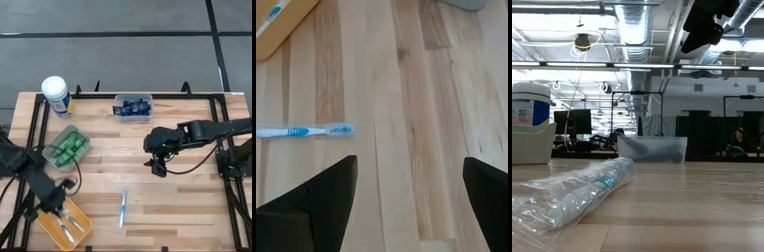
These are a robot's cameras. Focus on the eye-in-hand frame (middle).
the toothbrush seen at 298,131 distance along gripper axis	213 millimeters
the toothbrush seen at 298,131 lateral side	left
